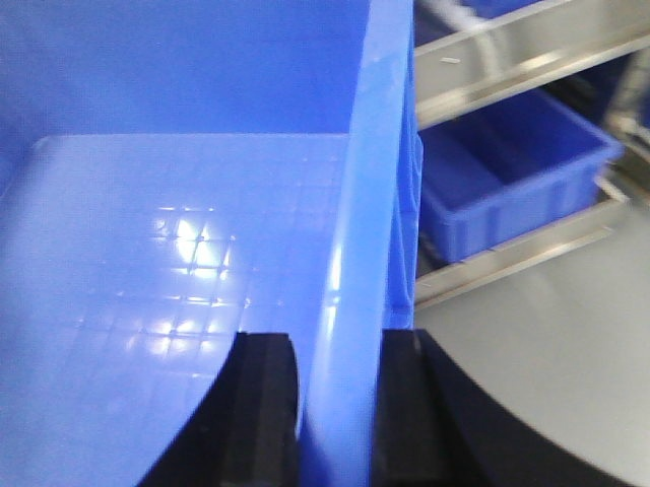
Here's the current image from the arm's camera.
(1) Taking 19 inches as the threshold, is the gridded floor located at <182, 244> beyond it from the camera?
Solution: no
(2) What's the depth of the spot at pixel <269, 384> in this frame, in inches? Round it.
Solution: 4 inches
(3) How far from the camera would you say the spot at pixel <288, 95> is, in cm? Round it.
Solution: 33 centimetres
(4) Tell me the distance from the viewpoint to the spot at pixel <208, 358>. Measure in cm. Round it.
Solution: 29 centimetres
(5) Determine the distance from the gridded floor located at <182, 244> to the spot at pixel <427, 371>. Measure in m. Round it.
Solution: 0.27 metres
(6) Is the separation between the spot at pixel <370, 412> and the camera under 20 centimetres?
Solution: yes
